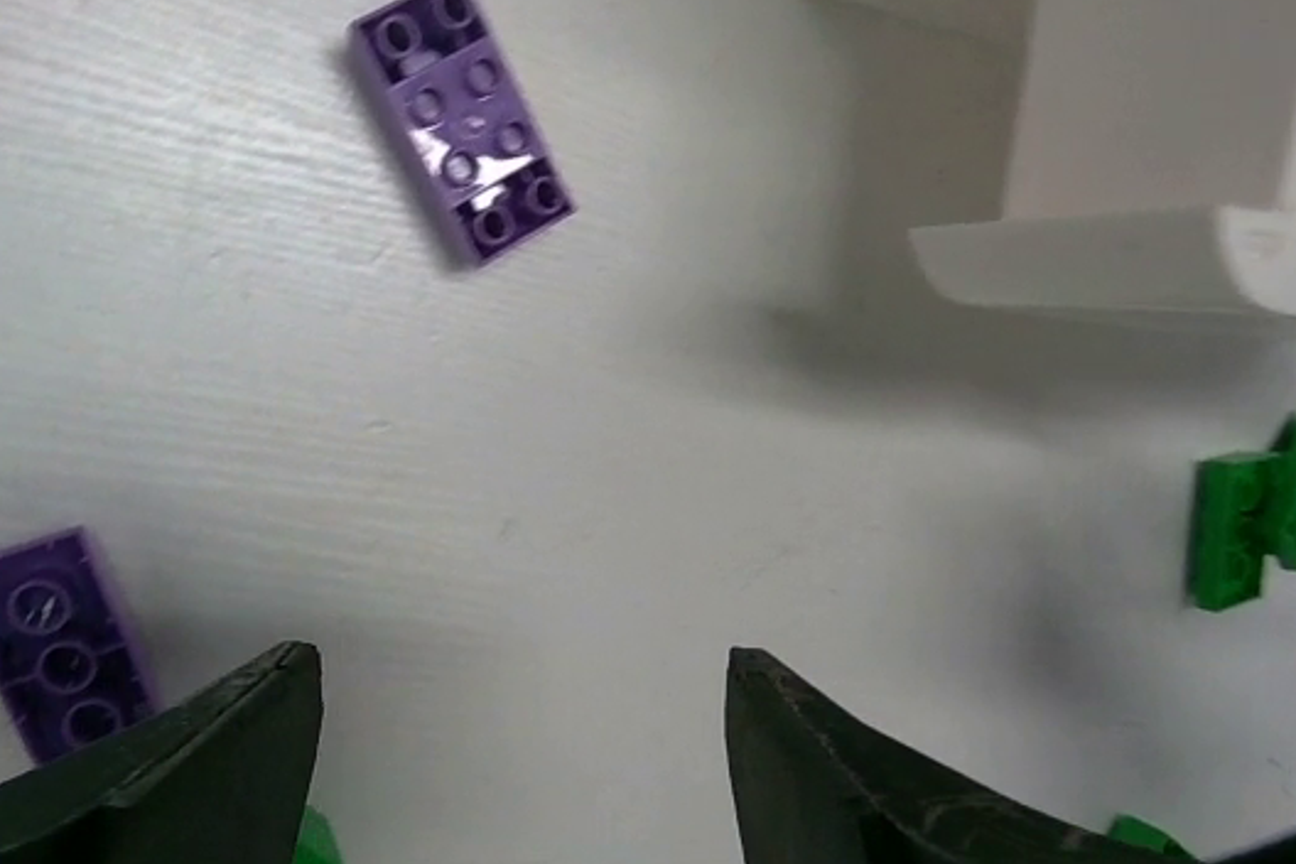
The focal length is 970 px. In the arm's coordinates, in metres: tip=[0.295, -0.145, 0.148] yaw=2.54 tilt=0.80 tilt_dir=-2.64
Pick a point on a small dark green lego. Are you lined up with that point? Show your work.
Small dark green lego: at (1228, 482)
Where the gripper would land if lowered vertically: (337, 536)
Offset right in the image: about 0.351 m
Offset up in the image: about 0.002 m
Image right, in the arm's axes = (cos(yaw), sin(yaw)) = (cos(2.54), sin(2.54)) = (-0.824, 0.566)
Image up, in the arm's axes = (-sin(yaw), cos(yaw)) = (-0.566, -0.824)
Move = offset right * image right + offset up * image up = 0.351 * (-0.824, 0.566) + 0.002 * (-0.566, -0.824) = (-0.290, 0.197) m
New position = tip + move = (0.295, -0.145) + (-0.290, 0.197) = (0.005, 0.052) m
Distance to move = sqrt((-0.290)^2 + 0.197^2) = 0.351 m
Lined up (within 0.02 m)? 0.351 >= 0.02, so no
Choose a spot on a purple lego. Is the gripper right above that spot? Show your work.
Purple lego: at (438, 82)
Where the gripper would land if lowered vertically: (337, 536)
Offset right in the image: about 0.024 m
Offset up in the image: about 0.115 m
Image right, in the arm's axes = (cos(yaw), sin(yaw)) = (cos(2.54), sin(2.54)) = (-0.824, 0.566)
Image up, in the arm's axes = (-sin(yaw), cos(yaw)) = (-0.566, -0.824)
Move = offset right * image right + offset up * image up = 0.024 * (-0.824, 0.566) + 0.115 * (-0.566, -0.824) = (-0.085, -0.081) m
New position = tip + move = (0.295, -0.145) + (-0.085, -0.081) = (0.210, -0.226) m
Distance to move = sqrt((-0.085)^2 + (-0.081)^2) = 0.117 m
Lined up (within 0.02 m)? 0.117 >= 0.02, so no
